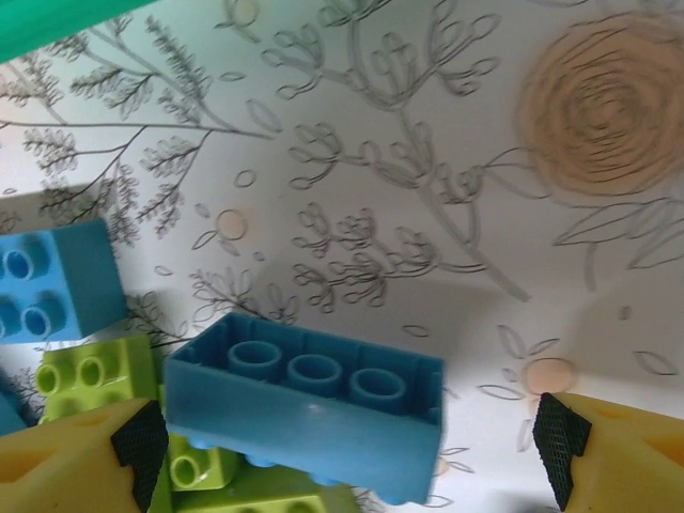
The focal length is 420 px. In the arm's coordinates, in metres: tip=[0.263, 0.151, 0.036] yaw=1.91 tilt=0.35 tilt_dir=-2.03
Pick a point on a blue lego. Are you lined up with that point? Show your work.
Blue lego: pixel (336, 408)
Going straight down, the gripper lands at: (350, 415)
Gap right in the image ≈ -0.001 m
Gap up in the image ≈ 0.005 m
Image right, in the arm's axes = (cos(yaw), sin(yaw)) = (cos(1.91), sin(1.91)) = (-0.333, 0.943)
Image up, in the arm's axes = (-sin(yaw), cos(yaw)) = (-0.943, -0.333)
Move = gap right * image right + gap up * image up = -0.001 * (-0.333, 0.943) + 0.005 * (-0.943, -0.333) = (-0.004, -0.003) m
New position = tip + move = (0.263, 0.151) + (-0.004, -0.003) = (0.259, 0.148) m
Length of the move = sqrt((-0.004)^2 + (-0.003)^2) = 0.005 m
Lined up (within 0.02 m)? 0.005 < 0.02, so yes
